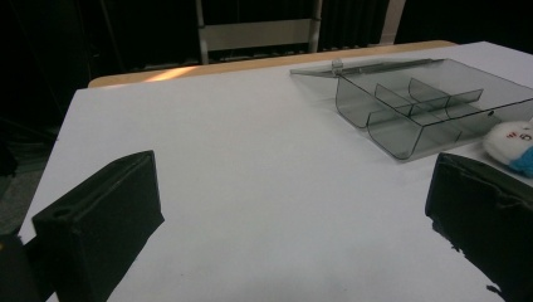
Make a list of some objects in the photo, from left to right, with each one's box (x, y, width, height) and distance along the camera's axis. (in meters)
- clear plastic organizer box: [329, 59, 204, 101], 0.318 m
- white and blue plush toy: [483, 121, 50, 56], 0.248 m

